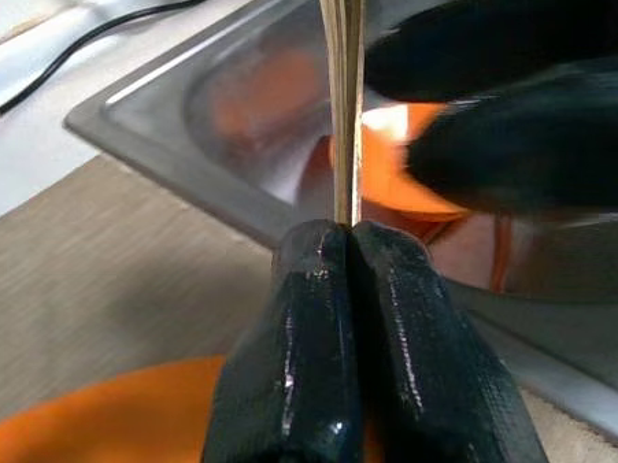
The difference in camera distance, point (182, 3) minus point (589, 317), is 24.8 cm.
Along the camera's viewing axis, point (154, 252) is 28.9 cm out.
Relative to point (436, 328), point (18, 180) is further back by 27.9 cm.
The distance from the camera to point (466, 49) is 15.0 cm.
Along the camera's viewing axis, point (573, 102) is 9.5 cm out.
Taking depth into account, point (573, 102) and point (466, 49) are 6.2 cm apart.
